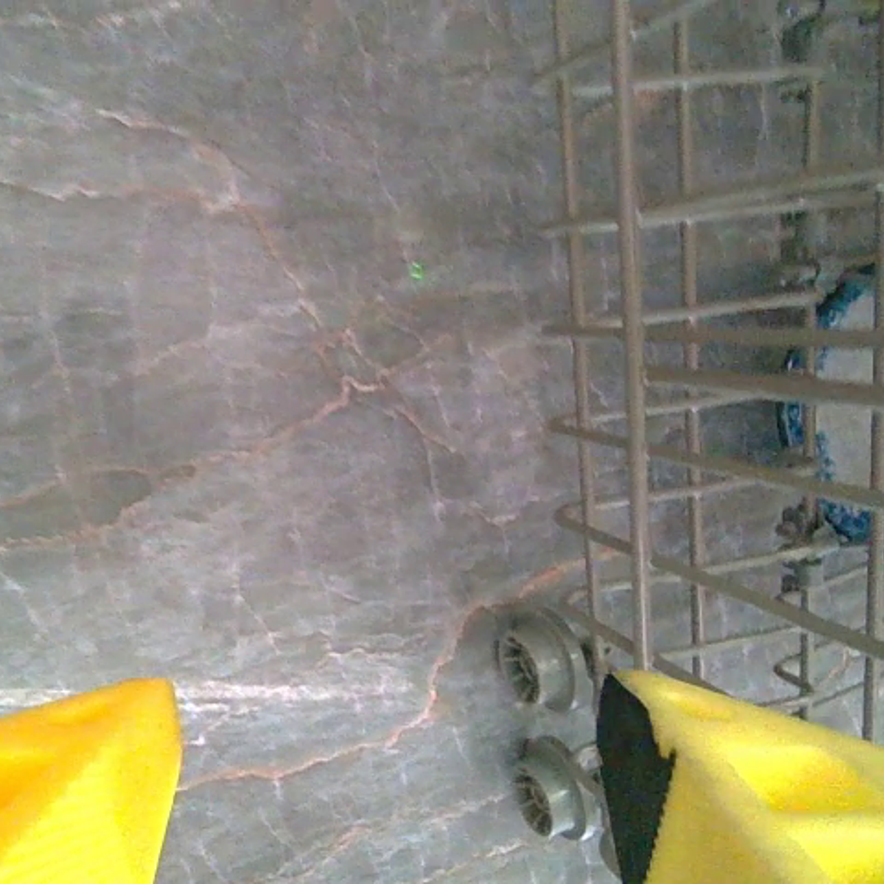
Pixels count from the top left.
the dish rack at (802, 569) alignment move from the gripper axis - 0.18 m right and 0.12 m down
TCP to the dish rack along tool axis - 0.19 m
